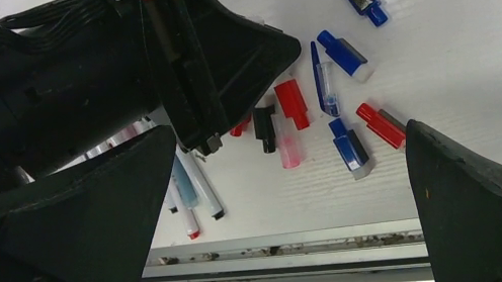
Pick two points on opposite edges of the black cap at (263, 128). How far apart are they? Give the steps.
Actual size ≈ 3.3 cm
Edge pixels: (263, 107), (265, 152)
Apparent size = √((265 - 263)² + (152 - 107)²) = 45 px
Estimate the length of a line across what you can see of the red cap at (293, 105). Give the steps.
Actual size ≈ 3.4 cm
Edge pixels: (283, 81), (303, 129)
Apparent size = √((303 - 283)² + (129 - 81)²) = 52 px
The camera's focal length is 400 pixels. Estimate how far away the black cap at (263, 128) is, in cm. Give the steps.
Depth = focal length · actual size / apparent size = 400 · 3.3 / 45 = 29.3 cm
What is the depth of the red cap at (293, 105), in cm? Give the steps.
Depth = focal length · actual size / apparent size = 400 · 3.4 / 52 = 26.2 cm
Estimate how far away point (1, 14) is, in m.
0.41
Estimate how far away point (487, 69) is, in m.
0.22
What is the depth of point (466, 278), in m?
0.10
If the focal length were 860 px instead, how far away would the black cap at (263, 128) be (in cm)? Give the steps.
Depth = focal length · actual size / apparent size = 860 · 3.3 / 45 = 63.1 cm
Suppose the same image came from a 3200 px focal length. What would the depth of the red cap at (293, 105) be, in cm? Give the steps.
Depth = focal length · actual size / apparent size = 3200 · 3.4 / 52 = 209.2 cm
